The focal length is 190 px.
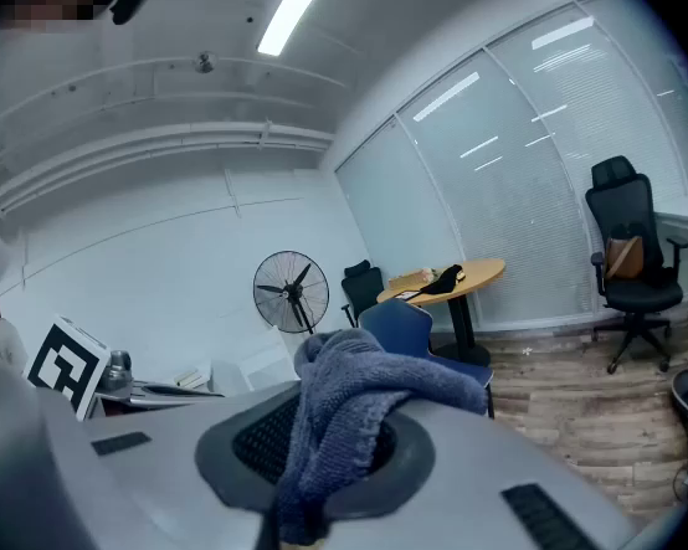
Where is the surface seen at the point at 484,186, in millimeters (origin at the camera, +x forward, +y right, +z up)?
(1304, 1172, 727)

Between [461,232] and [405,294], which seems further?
[461,232]

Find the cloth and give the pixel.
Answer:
[354, 414]

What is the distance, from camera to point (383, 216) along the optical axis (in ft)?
6.911

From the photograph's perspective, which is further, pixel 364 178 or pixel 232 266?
pixel 364 178

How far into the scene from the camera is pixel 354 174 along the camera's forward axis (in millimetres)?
2190

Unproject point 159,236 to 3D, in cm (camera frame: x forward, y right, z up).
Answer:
(124.0, -167.7, 37.8)

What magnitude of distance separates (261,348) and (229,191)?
1.674 metres

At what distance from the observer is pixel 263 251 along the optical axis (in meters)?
1.832

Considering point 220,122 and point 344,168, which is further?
point 344,168

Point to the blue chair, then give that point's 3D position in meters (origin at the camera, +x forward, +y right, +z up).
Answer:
(424, 329), at (0.961, 0.437, -0.291)

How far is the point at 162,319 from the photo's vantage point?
114.2cm

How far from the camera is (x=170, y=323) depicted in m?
1.181

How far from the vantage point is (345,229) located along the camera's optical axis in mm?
2442

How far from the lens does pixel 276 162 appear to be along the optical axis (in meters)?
2.160

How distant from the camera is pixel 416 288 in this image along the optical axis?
4.342 ft

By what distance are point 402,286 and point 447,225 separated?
75.0 cm

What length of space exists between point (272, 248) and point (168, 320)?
48.30 inches

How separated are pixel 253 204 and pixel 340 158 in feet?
4.113
